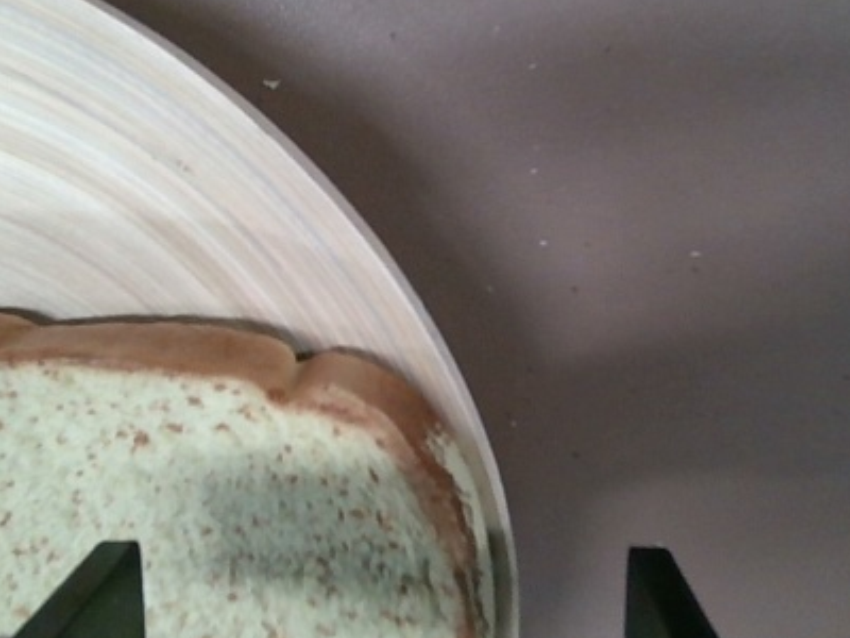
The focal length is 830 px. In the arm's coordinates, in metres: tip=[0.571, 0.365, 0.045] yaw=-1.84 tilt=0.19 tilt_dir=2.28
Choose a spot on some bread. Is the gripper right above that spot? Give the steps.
Bread: pixel (285, 494)
Going straight down, the gripper lands at: (391, 564)
Offset right in the image ≈ -0.021 m
Offset up in the image ≈ 0.014 m
Image right, in the arm's axes = (cos(yaw), sin(yaw)) = (cos(-1.84), sin(-1.84)) = (-0.266, -0.964)
Image up, in the arm's axes = (-sin(yaw), cos(yaw)) = (0.964, -0.266)
Move = offset right · image right + offset up · image up = -0.021 · (-0.266, -0.964) + 0.014 · (0.964, -0.266) = (0.019, 0.017) m
New position = tip + move = (0.571, 0.365) + (0.019, 0.017) = (0.590, 0.382) m
Distance to move = √(0.019² + 0.017²) = 0.025 m
Lined up (within 0.02 m)? 0.025 ≥ 0.02, so no
